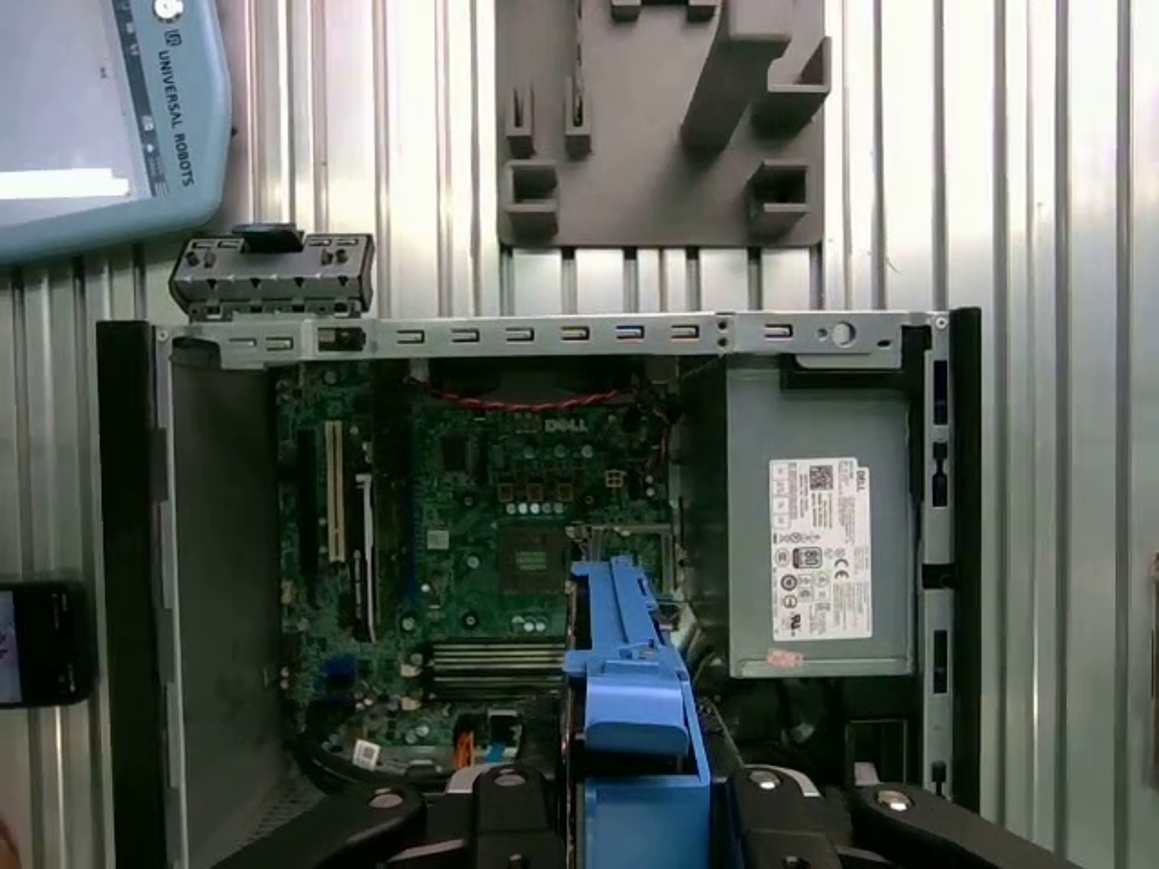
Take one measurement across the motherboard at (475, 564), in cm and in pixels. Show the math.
Actual span ≈ 24.5 cm
Opposite edges: (282, 569), (677, 559)
Span in pixels = √((677 − 282)² + (569 − 559)²) = 395 px
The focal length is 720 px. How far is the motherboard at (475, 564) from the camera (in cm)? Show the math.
Depth = focal length × actual span / span in pixels = 720 × 24.5 / 395 = 44.7 cm
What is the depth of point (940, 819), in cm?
10.0
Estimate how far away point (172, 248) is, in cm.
45.5
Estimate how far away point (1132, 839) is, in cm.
46.3
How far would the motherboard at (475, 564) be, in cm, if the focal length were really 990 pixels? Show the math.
Depth = focal length × actual span / span in pixels = 990 × 24.5 / 395 = 61.4 cm
